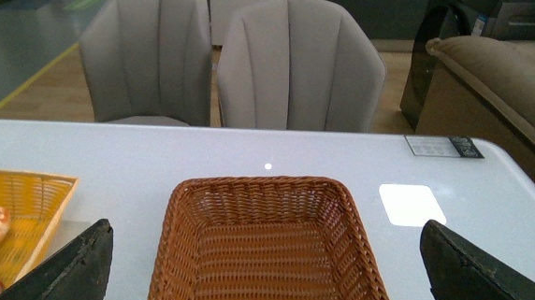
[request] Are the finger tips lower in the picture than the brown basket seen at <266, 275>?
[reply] No.
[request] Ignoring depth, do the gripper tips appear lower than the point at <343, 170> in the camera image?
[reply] Yes.
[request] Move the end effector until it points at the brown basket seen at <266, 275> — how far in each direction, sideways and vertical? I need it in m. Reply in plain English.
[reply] I'd say 0.030 metres right and 0.312 metres down.
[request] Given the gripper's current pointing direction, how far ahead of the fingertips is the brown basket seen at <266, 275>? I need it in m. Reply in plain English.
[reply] About 0.255 metres along the axis.
